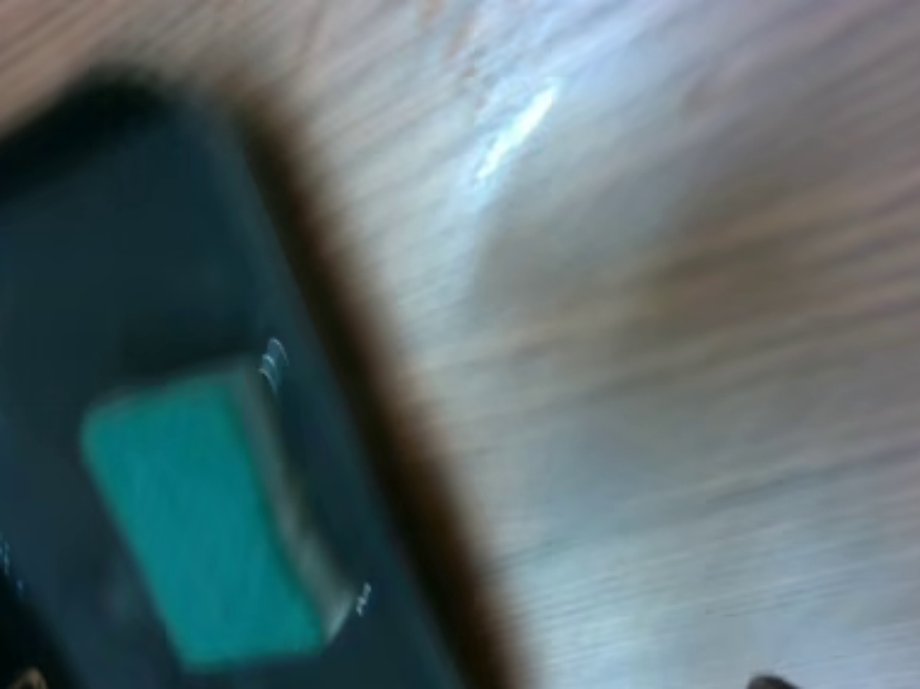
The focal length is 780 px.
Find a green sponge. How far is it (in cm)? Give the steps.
Location: (181, 437)
Edge pixels: (159, 383), (272, 657)
Apparent span = sqrt((272 - 159)^2 + (657 - 383)^2) = 296 px
Real span: about 9.5 cm
Depth = focal length * real span / apparent span = 780 * 9.5 / 296 = 25.0 cm
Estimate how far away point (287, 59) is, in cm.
21.7
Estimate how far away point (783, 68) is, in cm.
18.6
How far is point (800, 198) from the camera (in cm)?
19.5
